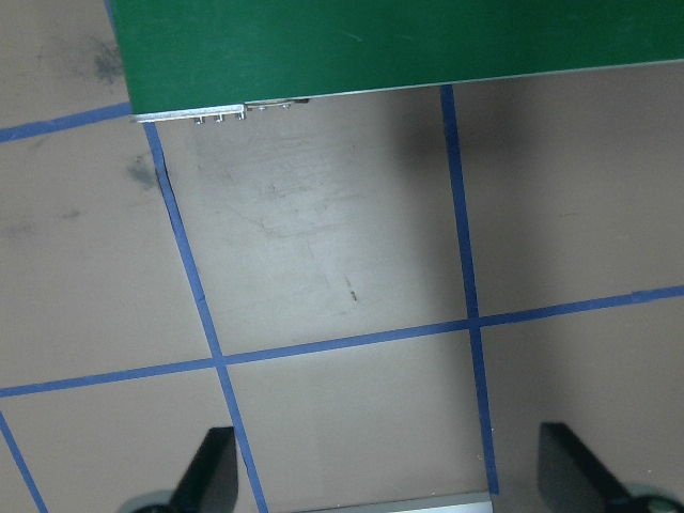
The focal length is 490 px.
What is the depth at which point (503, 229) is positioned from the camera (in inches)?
16.53

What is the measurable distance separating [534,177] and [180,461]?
438 millimetres

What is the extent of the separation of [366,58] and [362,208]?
13.5 cm

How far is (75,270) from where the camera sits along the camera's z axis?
44.6 centimetres

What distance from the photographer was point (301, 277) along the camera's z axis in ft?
1.443

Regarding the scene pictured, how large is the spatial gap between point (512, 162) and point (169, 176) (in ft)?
0.934

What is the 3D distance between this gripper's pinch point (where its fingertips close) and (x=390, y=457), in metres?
0.367

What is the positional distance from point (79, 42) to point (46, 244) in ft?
0.576

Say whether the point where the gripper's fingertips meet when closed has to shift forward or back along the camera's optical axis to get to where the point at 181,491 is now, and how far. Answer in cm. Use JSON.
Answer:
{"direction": "back", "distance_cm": 4.9}

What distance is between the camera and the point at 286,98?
1.058 ft

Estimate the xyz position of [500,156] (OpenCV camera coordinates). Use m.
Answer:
(0.125, -0.081, 0.401)

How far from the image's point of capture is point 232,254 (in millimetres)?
436

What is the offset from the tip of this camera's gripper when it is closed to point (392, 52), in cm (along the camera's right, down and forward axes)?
(1.7, -18.7, 15.3)

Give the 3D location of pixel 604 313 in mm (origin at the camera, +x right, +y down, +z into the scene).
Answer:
(230, 52, 440)

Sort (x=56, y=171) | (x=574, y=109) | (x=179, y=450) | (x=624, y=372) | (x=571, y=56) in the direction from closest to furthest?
1. (x=571, y=56)
2. (x=574, y=109)
3. (x=56, y=171)
4. (x=624, y=372)
5. (x=179, y=450)

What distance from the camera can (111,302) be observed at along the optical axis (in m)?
0.454

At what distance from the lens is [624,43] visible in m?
0.307

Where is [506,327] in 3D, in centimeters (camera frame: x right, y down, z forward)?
(14.4, 6.5, 44.8)

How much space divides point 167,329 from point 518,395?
337 millimetres

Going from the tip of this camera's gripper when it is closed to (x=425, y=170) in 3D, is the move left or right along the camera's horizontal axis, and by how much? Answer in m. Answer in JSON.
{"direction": "right", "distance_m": 0.053}

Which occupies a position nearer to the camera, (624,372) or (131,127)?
(131,127)

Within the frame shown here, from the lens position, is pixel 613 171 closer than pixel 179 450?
Yes

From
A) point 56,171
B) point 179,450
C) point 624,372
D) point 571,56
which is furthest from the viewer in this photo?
point 179,450

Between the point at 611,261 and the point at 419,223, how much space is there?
17.0 centimetres

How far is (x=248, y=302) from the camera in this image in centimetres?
44.9

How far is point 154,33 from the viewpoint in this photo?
0.316 metres
